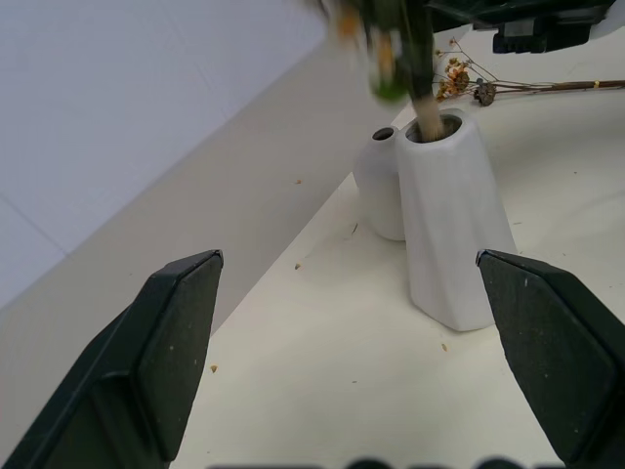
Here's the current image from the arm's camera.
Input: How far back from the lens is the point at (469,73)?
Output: Roughly 52.1cm from the viewpoint.
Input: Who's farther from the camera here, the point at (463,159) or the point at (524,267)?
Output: That's the point at (463,159).
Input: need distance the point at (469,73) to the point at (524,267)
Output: That's roughly 52.1cm.
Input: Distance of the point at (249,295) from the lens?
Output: The depth is 36.2cm.
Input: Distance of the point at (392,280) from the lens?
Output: Looks like 31.1cm.
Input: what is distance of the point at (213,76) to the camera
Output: Somewhere near 75.9cm.
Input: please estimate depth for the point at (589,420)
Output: Somewhere near 6.4cm.
